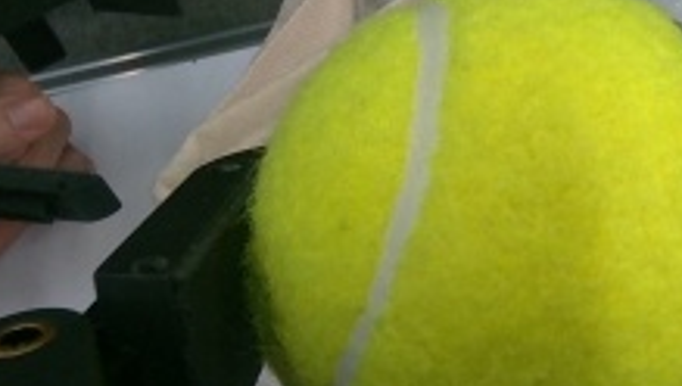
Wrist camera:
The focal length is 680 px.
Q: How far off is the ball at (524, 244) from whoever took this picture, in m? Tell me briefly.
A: The ball at (524, 244) is at a depth of 0.062 meters.
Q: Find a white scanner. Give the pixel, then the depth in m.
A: There isn't a white scanner in this view.
